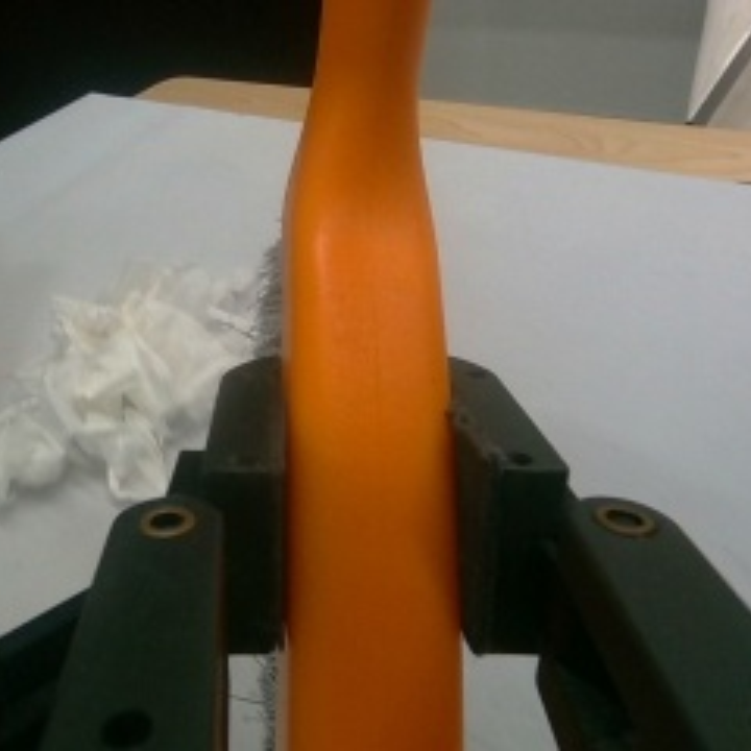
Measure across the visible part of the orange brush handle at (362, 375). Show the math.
Actual size ≈ 2.1 cm
Edge pixels: (286, 375), (445, 375)
Size in pixels = 445 - 286 = 159 px
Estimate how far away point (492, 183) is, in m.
0.38
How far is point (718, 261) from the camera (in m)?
0.30
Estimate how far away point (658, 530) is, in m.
0.07
